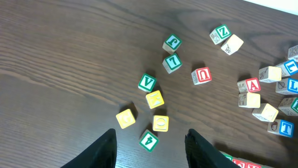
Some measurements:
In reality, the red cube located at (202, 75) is forty-two millimetres wide.
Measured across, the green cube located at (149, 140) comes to thirty-three millimetres.
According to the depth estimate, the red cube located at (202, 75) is three hundred twenty-five millimetres from the camera.
